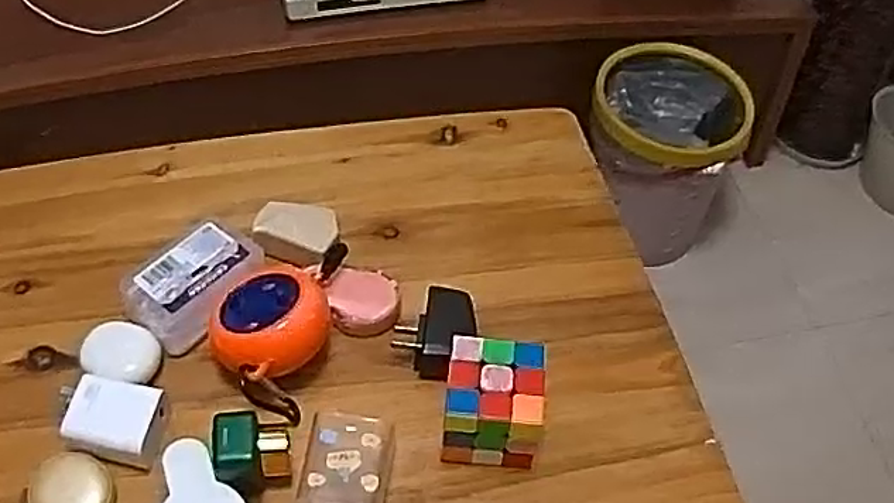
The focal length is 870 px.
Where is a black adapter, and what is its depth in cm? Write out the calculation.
Position in the image: (428, 336)
Endpoints: (412, 364), (461, 291)
Size in the image = √((461 − 412)² + (364 − 291)²) = 88 px
True size ≈ 5.7 cm
Depth = focal length × true size / size in the image = 870 × 5.7 / 88 = 56.4 cm
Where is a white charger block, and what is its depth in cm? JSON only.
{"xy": [113, 420], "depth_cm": 47.9}
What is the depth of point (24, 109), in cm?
118.7
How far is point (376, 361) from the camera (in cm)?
55.4
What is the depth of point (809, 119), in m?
1.65
